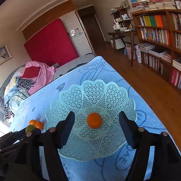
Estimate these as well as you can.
**In terms of depth, which comes first from the camera: the basket at 72,100 or the orange at 94,120? Answer in JSON.**
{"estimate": "orange"}

**What is the Euclidean distance between the green tomato at 29,128 and the wooden floor at 159,100 (centimetres)? Answer in JSON.**
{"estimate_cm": 124.6}

**Using depth, how far is point 68,30 from point 97,153 (centimetres)? Answer in JSON.**
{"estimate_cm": 355.9}

**How far off is point 29,116 from whoever took this picture (centimetres)? Answer in JSON.**
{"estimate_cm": 38.5}

